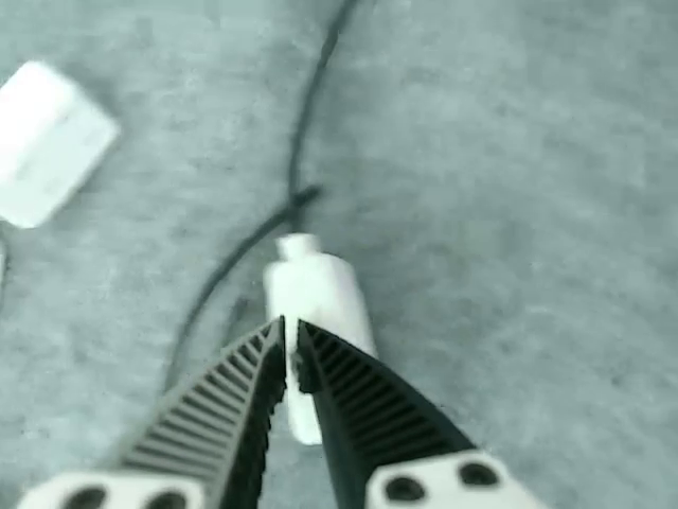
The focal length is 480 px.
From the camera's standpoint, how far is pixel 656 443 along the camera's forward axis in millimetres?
140

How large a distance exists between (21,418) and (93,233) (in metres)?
0.066

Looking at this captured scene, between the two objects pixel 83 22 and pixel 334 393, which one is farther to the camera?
pixel 83 22

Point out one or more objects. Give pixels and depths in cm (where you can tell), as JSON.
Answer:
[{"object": "white socket", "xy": [49, 137], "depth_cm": 15.1}, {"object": "white plug", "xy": [318, 292]}]

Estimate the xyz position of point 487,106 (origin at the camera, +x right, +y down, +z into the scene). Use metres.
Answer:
(0.046, -0.042, 0.140)

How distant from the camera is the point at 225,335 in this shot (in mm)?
154

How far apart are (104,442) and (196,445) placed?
9.8 centimetres

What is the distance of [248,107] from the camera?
150 mm

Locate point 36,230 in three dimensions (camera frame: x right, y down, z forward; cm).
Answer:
(-9.5, -0.7, 15.7)

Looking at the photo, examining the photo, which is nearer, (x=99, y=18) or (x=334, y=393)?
(x=334, y=393)

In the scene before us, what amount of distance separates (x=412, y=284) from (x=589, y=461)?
0.073 m

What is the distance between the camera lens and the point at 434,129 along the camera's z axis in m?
0.142

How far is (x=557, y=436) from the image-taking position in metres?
0.143

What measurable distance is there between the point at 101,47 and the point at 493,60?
12.2 centimetres

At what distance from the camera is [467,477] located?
7.6cm

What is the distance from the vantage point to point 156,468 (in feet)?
0.256

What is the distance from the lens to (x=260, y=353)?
10.5cm
